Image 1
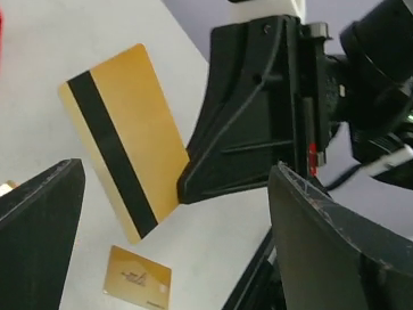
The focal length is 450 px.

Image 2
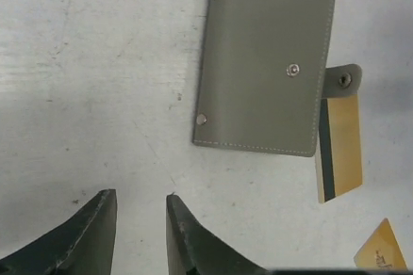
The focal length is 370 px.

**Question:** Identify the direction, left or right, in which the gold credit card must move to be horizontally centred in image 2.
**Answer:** left

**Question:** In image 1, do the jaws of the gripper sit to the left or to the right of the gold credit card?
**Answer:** right

